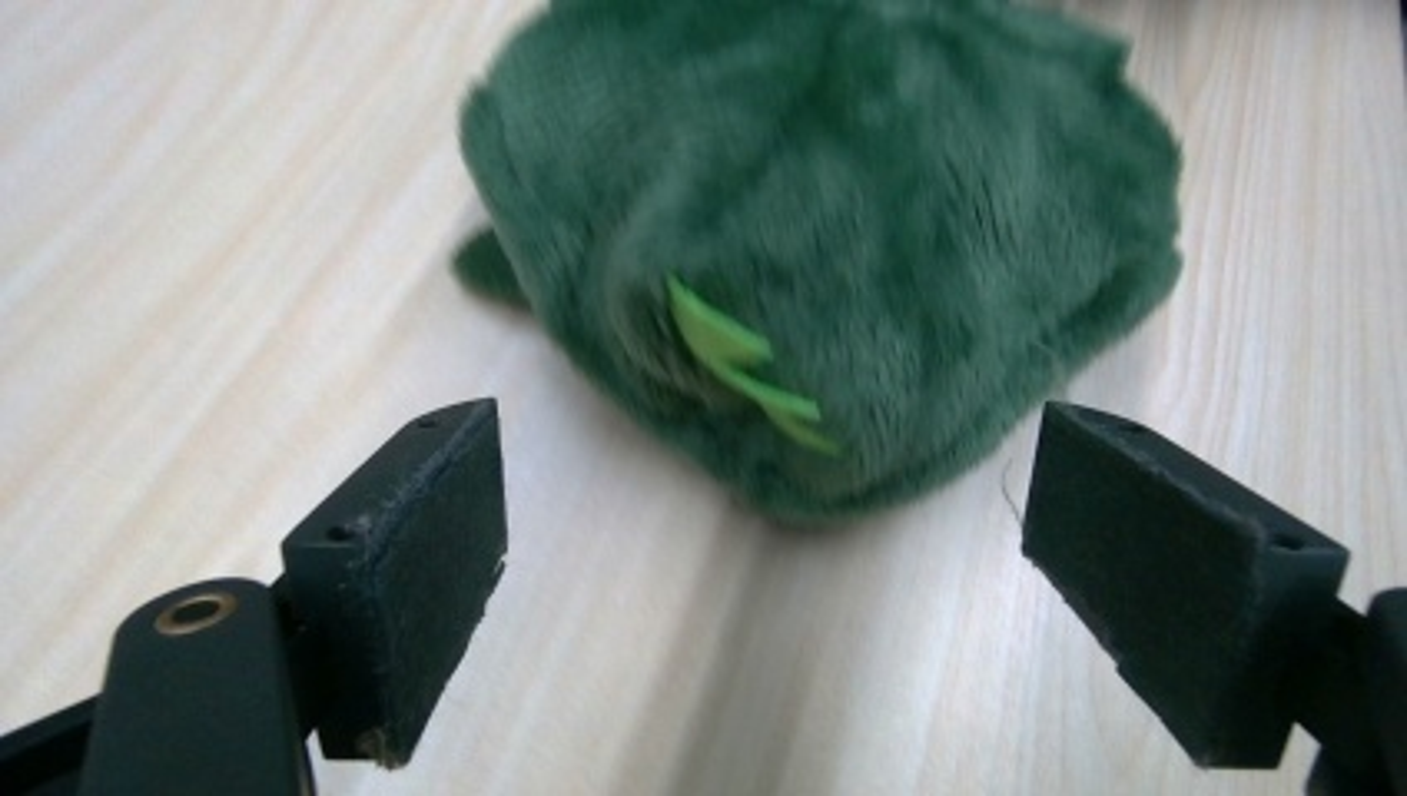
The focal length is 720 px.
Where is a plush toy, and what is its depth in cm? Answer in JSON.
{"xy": [831, 217], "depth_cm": 12.0}
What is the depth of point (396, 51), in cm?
23.6
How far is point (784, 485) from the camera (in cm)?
15.1
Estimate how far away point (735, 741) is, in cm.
14.8
